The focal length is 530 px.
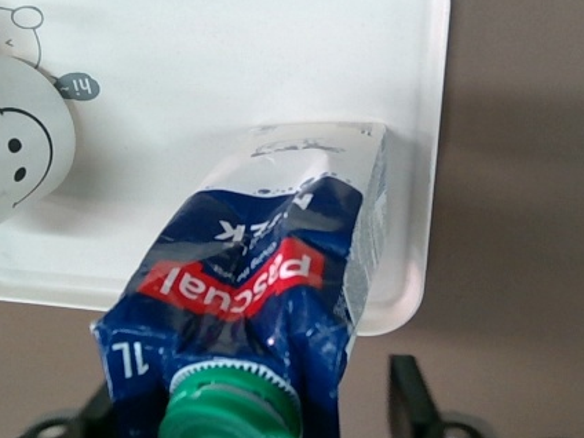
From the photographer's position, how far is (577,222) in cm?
28.2

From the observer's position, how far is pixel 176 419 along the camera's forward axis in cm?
11.6

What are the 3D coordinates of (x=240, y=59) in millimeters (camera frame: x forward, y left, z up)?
(279, 27, 85)

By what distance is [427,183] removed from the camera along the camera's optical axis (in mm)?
282

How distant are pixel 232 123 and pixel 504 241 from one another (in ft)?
0.542

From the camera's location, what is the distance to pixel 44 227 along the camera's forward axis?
345 mm

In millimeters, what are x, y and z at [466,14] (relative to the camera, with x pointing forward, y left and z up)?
(252, -85, 100)

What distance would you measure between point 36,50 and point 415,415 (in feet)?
0.930

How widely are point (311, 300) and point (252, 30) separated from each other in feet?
0.626

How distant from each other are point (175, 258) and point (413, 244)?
17.4 centimetres

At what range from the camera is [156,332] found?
4.88 inches

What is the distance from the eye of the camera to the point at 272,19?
268 mm

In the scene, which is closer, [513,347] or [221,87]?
[221,87]

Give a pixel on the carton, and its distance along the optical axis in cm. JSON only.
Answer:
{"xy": [263, 265], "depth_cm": 14.3}

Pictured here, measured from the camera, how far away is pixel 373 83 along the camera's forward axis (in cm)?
26.9

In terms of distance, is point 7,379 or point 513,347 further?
point 7,379

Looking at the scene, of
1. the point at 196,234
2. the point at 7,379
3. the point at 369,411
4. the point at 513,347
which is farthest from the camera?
the point at 7,379

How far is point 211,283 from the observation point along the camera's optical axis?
0.477 feet
